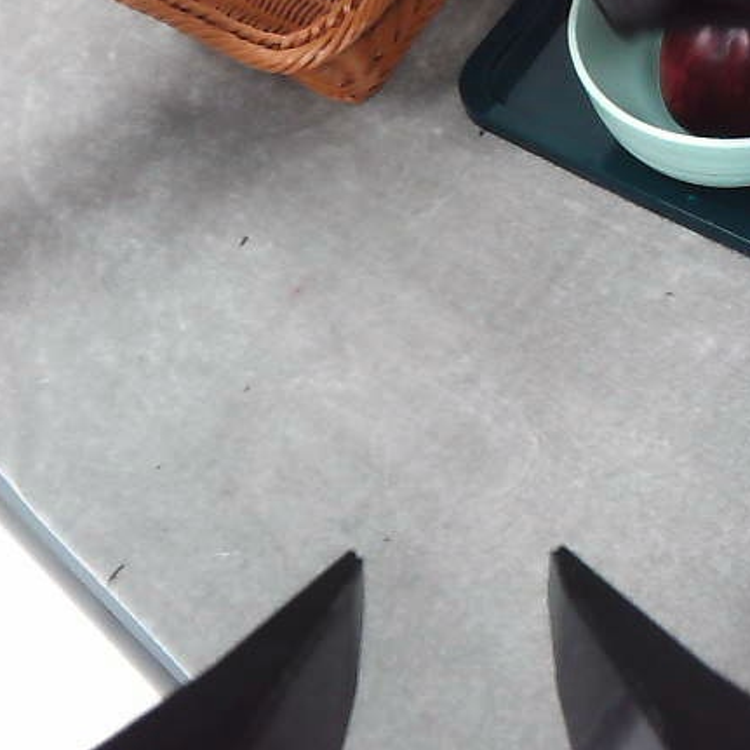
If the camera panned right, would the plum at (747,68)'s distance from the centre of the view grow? no
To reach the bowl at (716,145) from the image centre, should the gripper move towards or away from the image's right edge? towards
